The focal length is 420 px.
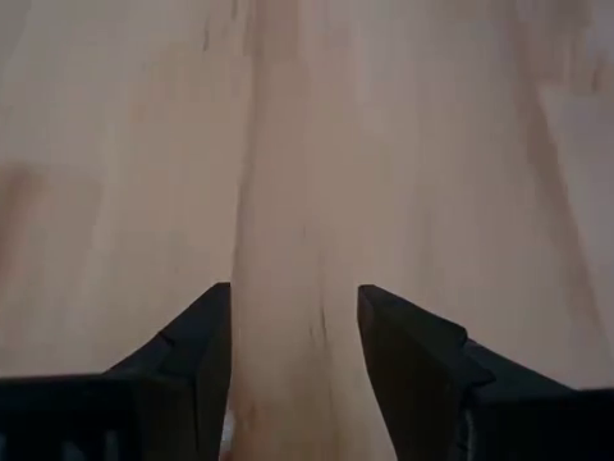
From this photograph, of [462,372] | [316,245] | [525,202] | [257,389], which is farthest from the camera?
[525,202]

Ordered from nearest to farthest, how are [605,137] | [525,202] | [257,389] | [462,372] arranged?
1. [462,372]
2. [257,389]
3. [525,202]
4. [605,137]

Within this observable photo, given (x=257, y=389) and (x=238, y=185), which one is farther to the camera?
(x=238, y=185)

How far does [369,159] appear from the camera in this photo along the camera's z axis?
0.564 ft

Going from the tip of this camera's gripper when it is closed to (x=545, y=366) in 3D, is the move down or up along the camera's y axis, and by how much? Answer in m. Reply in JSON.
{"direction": "down", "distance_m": 0.029}

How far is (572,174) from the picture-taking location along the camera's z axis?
19.7cm

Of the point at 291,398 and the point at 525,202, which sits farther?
the point at 525,202

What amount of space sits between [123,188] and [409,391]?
113mm

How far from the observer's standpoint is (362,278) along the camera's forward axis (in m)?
0.150

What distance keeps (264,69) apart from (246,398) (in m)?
0.132

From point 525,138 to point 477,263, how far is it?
73mm

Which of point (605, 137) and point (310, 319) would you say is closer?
point (310, 319)

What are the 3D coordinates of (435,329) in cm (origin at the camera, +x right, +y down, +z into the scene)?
(2.5, 1.9, 8.3)

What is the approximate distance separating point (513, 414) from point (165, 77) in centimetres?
16.2

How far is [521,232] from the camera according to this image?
176 millimetres

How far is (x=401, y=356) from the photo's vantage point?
0.084m

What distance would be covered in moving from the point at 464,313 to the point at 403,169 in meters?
0.061

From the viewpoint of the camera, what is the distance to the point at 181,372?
6.0 cm

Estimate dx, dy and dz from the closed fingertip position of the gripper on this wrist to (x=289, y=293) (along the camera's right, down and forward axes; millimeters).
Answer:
(-7, 1, 31)

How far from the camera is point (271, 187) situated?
156 mm

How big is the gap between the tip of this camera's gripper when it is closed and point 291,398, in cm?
3.7

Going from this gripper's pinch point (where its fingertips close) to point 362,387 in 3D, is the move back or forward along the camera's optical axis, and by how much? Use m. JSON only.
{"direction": "forward", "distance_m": 0.024}

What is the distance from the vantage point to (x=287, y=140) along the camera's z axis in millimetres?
166

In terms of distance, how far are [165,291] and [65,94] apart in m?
0.087

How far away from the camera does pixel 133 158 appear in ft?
0.481

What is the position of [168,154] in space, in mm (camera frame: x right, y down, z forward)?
(-52, -28, 150)

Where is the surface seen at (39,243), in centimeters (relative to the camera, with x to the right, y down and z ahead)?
(-8.6, 0.4, 12.6)
